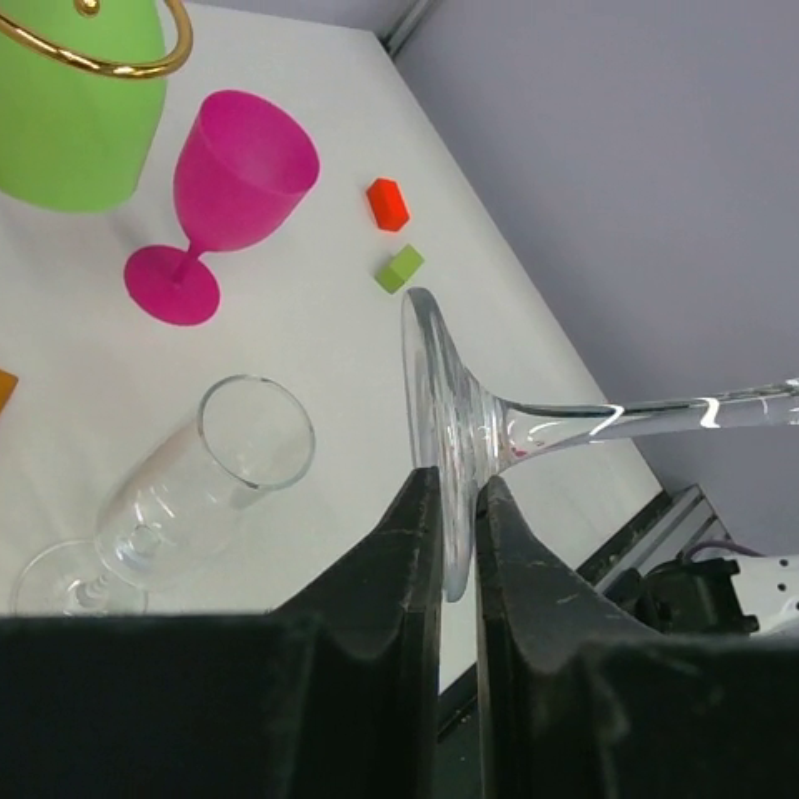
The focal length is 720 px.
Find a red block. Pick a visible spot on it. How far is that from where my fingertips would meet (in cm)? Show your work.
Where the fingertips would meet: pixel (456, 493), depth ≈ 14.9 cm
Red block: pixel (388, 203), depth ≈ 75.6 cm
Forward = object depth - fingertip depth = 75.6 - 14.9 = 60.7 cm
Right of the fingertips ≈ -7.1 cm
Down from the fingertips ≈ -22.5 cm
Total distance = sqrt(forward^2 + right^2 + down^2) = sqrt(60.7^2 + (-7.1)^2 + (-22.5)^2) = 65.1 cm
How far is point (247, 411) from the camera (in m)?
0.268
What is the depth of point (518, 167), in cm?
94.6
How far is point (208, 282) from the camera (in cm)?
58.7
